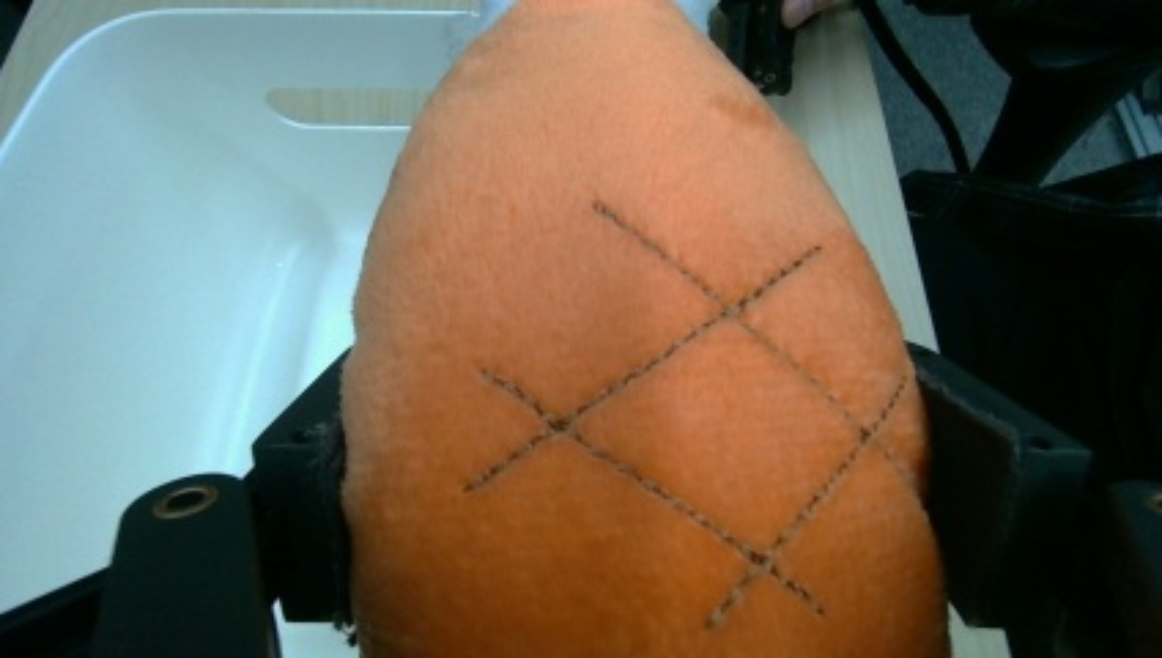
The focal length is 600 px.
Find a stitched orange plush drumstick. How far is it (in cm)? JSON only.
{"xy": [645, 357], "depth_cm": 6.3}
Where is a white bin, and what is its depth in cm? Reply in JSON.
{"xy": [152, 272], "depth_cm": 26.2}
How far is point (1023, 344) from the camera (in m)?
0.41
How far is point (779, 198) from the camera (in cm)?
7.1
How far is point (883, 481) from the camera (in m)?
0.07
